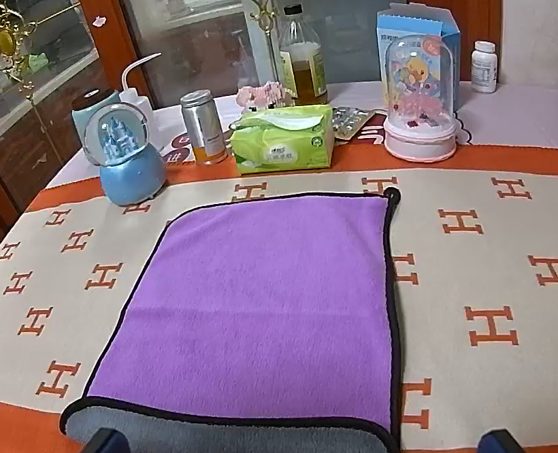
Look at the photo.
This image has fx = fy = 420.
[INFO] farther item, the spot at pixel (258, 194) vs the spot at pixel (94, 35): the spot at pixel (94, 35)
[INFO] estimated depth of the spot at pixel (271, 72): 91.3cm
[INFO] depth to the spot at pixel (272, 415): 30.4cm
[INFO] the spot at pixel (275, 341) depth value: 36.1cm
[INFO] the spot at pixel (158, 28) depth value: 86.0cm
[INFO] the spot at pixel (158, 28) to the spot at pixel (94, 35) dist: 15.0cm
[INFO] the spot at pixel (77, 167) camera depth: 79.3cm
